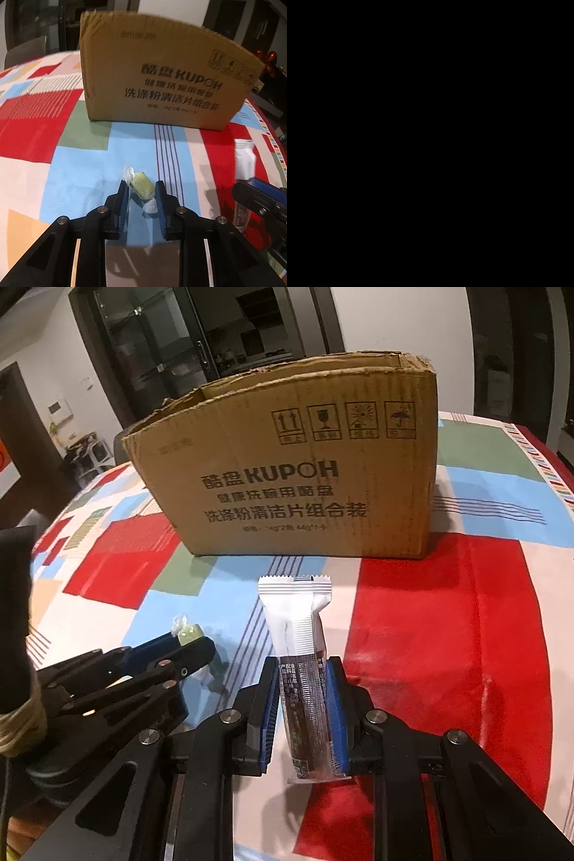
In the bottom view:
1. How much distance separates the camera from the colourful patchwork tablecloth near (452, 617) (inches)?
6.6 inches
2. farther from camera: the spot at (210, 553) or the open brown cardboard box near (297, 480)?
The spot at (210, 553)
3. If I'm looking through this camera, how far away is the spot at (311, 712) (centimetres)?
10.3 centimetres
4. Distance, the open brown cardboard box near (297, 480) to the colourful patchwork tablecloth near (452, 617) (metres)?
0.146 metres
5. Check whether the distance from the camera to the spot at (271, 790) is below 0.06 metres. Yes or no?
No
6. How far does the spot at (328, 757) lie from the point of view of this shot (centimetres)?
9.6 centimetres
